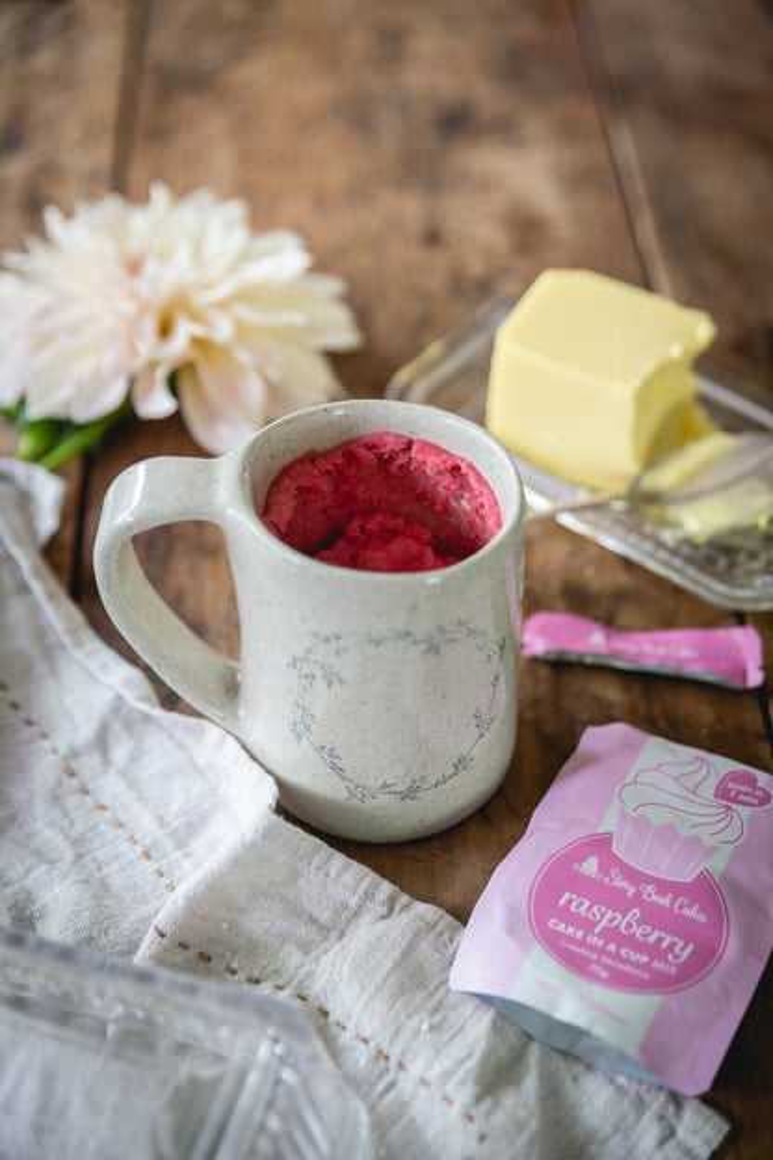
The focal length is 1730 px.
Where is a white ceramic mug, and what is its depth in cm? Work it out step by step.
Location: (337, 634)
Opposite edges: (151, 460), (493, 787)
Size in pixels = sqrt((493 - 151)^2 + (787 - 460)^2) = 473 px
Real size ≈ 13.8 cm
Depth = focal length * real size / size in pixels = 1730 * 13.8 / 473 = 50.5 cm
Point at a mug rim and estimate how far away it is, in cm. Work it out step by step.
Location: (365, 573)
Opposite edges: (238, 480), (524, 510)
Size in pixels = sqrt((524 - 238)^2 + (510 - 480)^2) = 288 px
Real size ≈ 8.1 cm
Depth = focal length * real size / size in pixels = 1730 * 8.1 / 288 = 48.7 cm
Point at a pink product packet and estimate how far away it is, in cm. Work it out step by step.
Location: (649, 649)
Opposite edges: (523, 634), (760, 660)
Size in pixels = sqrt((760 - 523)^2 + (660 - 634)^2) = 238 px
Real size ≈ 8.4 cm
Depth = focal length * real size / size in pixels = 1730 * 8.4 / 238 = 61.1 cm
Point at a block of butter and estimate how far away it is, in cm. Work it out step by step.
Location: (595, 378)
Opposite edges: (489, 393), (710, 341)
Size in pixels = sqrt((710 - 489)^2 + (393 - 341)^2) = 227 px
Real size ≈ 8.8 cm
Depth = focal length * real size / size in pixels = 1730 * 8.8 / 227 = 67.1 cm
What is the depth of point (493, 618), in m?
0.498
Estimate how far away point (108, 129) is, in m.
0.907
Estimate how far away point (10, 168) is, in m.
0.862
